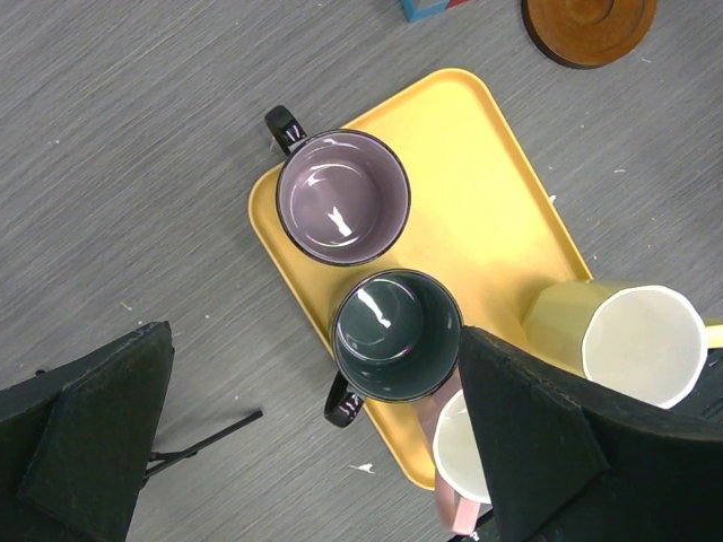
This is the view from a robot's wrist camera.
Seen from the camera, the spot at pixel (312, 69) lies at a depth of 40 centimeters.
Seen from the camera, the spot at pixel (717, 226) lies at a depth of 45 centimeters.
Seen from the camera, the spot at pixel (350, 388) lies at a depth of 34 centimeters.
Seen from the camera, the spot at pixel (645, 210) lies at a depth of 44 centimeters.
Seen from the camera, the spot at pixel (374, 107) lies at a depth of 41 centimeters.
